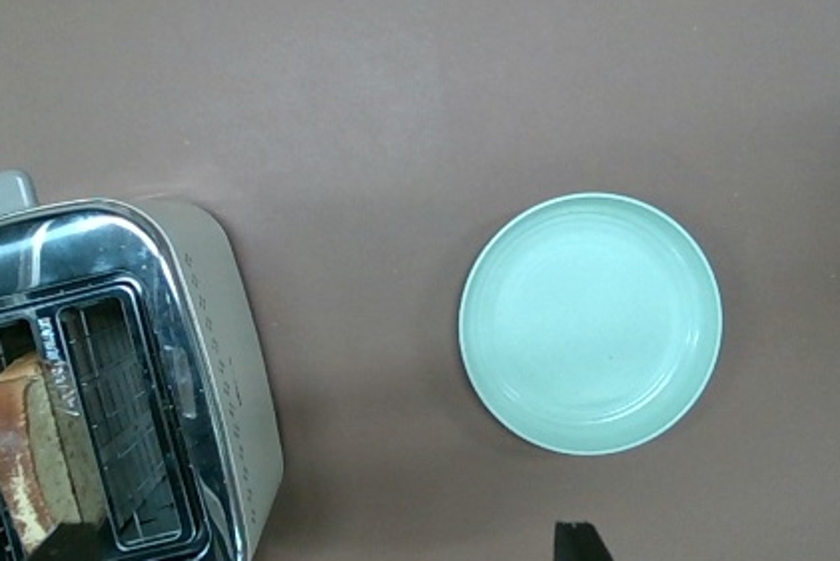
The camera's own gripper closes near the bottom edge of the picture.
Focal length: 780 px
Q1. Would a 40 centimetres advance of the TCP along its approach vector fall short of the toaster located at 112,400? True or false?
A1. False

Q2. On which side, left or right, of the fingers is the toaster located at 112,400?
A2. Left.

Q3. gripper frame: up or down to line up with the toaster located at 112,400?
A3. Down.

